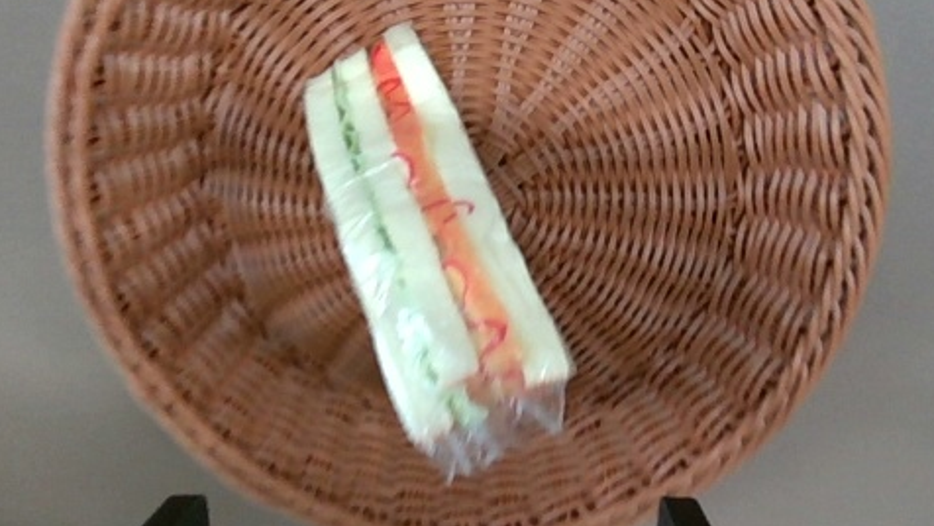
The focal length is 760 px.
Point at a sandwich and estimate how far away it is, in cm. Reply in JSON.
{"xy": [434, 256], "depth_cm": 22.5}
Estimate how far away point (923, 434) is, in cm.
34.7
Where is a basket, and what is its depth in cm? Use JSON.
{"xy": [687, 138], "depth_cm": 29.8}
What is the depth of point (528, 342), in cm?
20.9
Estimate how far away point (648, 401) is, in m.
0.32
